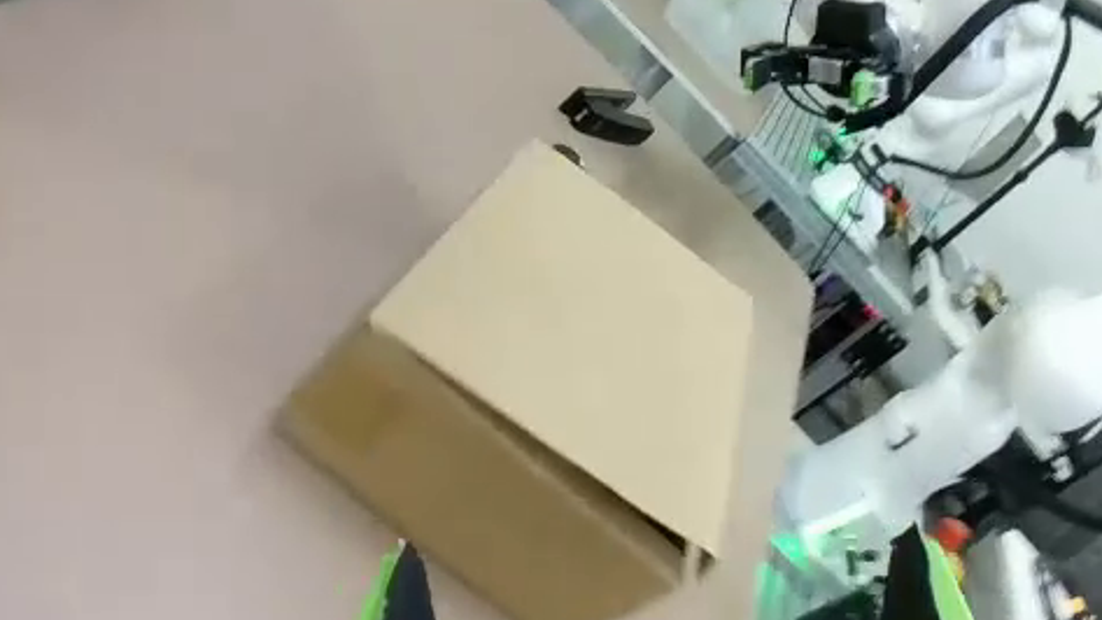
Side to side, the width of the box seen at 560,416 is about 18.2 cm.
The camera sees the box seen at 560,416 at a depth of 36.0 cm.
